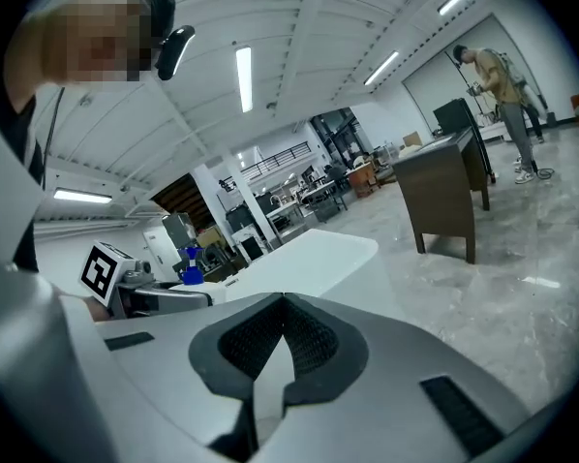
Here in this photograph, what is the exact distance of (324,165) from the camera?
17.007 ft

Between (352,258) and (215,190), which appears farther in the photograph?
(215,190)

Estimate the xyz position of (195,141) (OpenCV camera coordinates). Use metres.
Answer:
(-1.833, -1.726, 2.238)

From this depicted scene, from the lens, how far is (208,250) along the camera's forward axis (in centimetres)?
274.1

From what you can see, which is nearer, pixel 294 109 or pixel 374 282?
pixel 374 282

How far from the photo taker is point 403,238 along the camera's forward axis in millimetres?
1311

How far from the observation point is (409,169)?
0.764 meters

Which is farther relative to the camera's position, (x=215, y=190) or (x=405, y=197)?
(x=215, y=190)

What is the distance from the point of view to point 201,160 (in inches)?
113.19

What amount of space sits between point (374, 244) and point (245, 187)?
3095mm

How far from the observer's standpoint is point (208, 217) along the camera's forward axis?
4.225 meters

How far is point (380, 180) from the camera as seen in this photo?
379.5cm

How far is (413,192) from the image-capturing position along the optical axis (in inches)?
32.40

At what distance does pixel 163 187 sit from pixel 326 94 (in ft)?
16.106

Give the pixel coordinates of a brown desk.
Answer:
(446, 192)

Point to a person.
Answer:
[501, 84]

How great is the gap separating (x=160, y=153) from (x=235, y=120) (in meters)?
1.679

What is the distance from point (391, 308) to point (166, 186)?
4.431 m

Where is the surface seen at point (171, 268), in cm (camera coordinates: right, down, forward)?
(-426.8, 142.8, 441.0)
